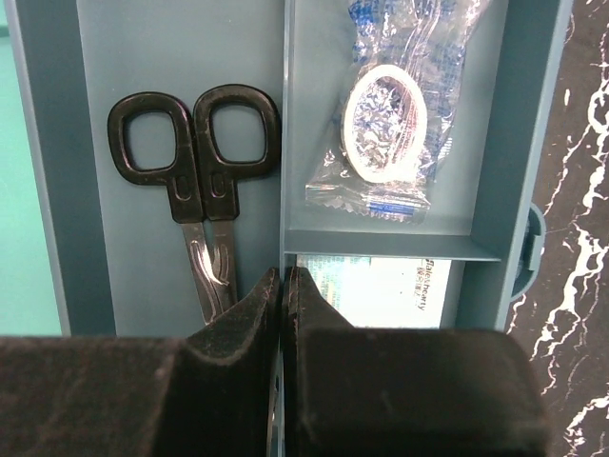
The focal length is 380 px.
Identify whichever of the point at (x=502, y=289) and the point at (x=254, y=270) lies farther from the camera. The point at (x=254, y=270).
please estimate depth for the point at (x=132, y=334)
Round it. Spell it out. Sixteen centimetres.
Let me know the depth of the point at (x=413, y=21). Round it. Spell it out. Twelve centimetres.
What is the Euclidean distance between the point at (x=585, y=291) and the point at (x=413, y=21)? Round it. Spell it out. Twenty-six centimetres.
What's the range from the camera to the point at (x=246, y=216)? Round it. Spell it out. Fourteen centimetres.
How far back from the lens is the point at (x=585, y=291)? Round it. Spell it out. Twenty-eight centimetres.
